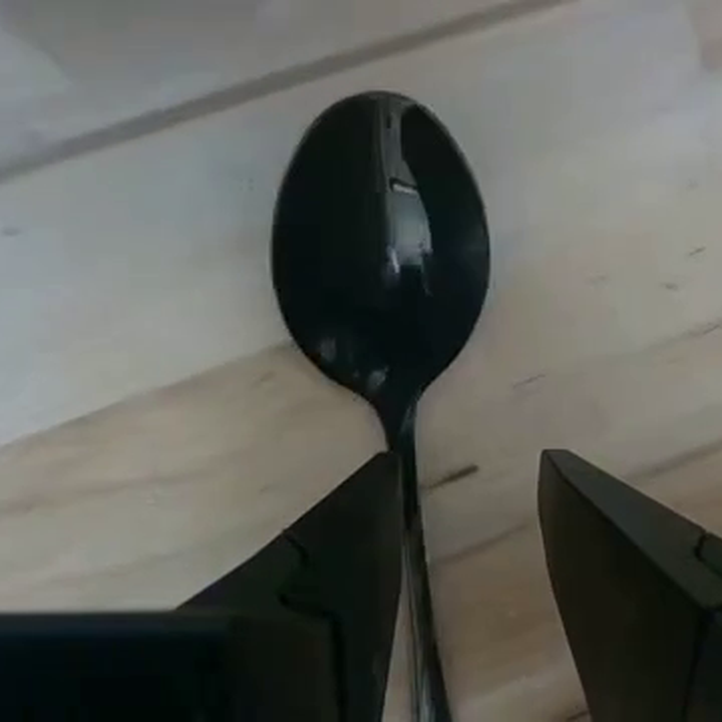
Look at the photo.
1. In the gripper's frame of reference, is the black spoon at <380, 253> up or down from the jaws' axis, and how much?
0.036 m up
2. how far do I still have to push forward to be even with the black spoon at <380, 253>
~0.011 m
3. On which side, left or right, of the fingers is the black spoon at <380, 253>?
left
